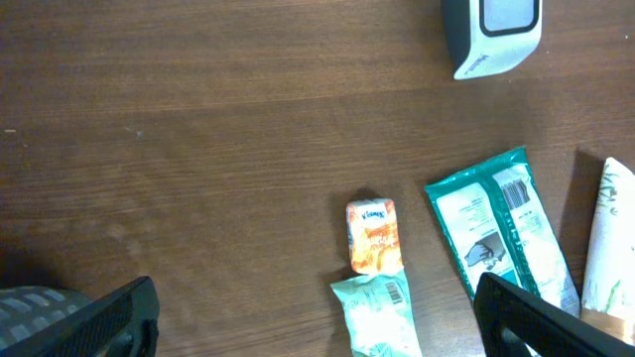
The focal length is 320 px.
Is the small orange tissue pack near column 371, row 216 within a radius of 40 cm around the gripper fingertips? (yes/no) yes
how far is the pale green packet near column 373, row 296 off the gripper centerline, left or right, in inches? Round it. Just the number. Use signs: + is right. +2
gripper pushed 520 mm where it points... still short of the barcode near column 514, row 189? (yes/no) no
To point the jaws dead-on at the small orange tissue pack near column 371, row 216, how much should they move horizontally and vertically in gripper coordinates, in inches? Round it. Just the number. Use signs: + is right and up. (+2, -5)
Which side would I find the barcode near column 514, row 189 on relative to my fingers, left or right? right
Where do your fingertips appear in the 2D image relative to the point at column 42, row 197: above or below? below
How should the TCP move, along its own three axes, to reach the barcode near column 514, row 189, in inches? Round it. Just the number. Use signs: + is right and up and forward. (+9, -4, +11)
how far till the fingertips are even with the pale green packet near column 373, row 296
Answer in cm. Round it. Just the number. 18
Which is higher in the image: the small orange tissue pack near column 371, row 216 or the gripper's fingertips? the small orange tissue pack near column 371, row 216
